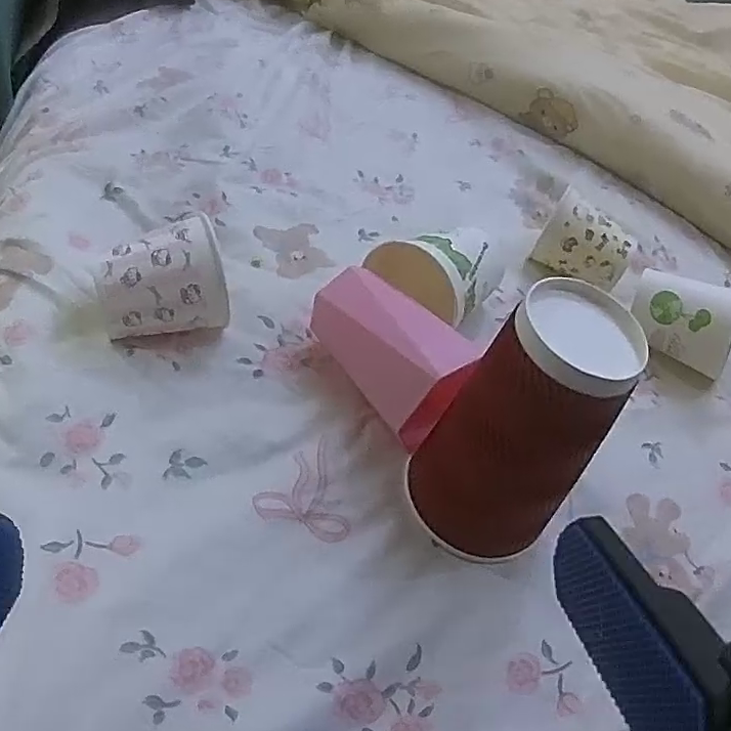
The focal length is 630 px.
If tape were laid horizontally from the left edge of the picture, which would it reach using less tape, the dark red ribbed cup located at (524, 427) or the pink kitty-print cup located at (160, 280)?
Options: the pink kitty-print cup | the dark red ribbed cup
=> the pink kitty-print cup
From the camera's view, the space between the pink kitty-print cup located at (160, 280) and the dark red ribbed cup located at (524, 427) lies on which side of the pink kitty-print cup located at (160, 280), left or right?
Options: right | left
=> right
